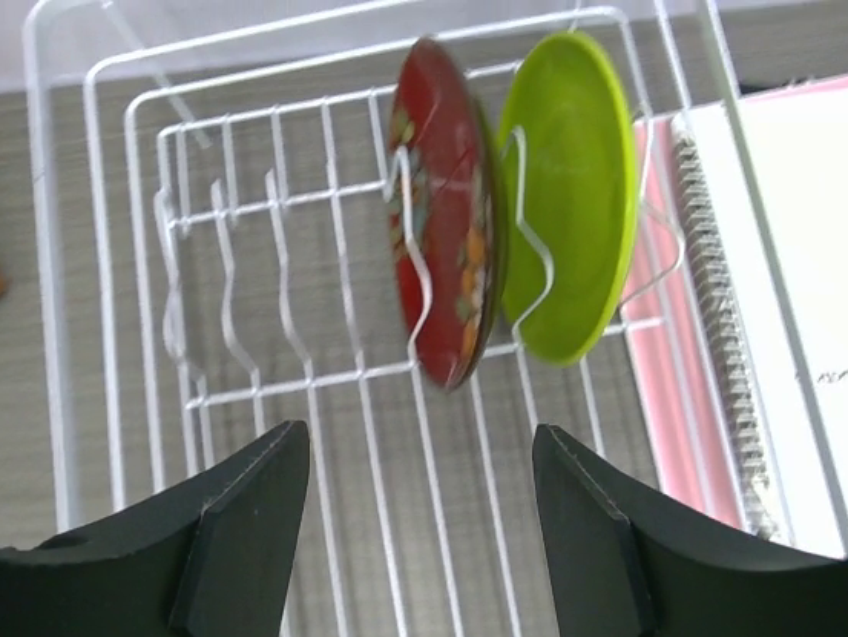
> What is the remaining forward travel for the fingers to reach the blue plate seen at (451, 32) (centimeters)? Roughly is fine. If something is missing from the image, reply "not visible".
not visible
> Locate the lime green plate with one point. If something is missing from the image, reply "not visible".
(574, 186)
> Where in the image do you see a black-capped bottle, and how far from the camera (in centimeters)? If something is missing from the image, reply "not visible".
not visible
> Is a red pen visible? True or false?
False.
